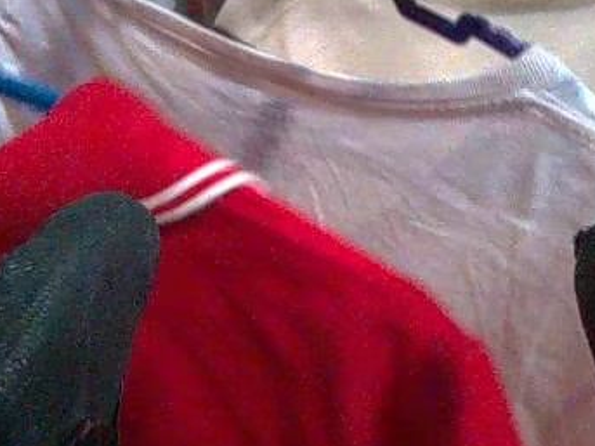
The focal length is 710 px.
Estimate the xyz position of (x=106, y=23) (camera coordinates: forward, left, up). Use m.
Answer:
(0.307, 0.084, 0.088)

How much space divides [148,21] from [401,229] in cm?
13.8

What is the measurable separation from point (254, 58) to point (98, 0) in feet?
0.27

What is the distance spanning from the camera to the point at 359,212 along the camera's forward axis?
11.46 inches

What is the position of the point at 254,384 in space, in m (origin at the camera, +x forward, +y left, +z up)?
(0.190, 0.012, -0.043)

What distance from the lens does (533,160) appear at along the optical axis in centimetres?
25.4

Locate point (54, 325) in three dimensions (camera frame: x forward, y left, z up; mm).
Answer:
(69, 24, -10)

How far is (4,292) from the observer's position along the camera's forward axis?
0.07 meters

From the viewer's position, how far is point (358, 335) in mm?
173

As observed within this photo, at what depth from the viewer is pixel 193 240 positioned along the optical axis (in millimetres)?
180

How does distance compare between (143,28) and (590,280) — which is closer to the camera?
(590,280)

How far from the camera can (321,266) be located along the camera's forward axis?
0.567 ft

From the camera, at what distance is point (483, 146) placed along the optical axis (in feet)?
0.86

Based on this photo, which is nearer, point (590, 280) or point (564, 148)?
point (590, 280)

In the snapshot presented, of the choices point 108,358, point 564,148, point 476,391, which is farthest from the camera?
point 564,148

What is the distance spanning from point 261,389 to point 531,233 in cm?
12.4

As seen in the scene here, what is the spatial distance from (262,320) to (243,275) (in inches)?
0.51

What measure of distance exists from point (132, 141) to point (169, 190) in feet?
0.05

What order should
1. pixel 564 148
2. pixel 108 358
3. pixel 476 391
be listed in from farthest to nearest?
pixel 564 148
pixel 476 391
pixel 108 358

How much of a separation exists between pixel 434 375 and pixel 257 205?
0.06 metres

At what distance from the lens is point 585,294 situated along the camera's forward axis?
97 mm

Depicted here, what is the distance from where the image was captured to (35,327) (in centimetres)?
6.7

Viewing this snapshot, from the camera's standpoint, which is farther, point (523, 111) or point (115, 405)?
point (523, 111)
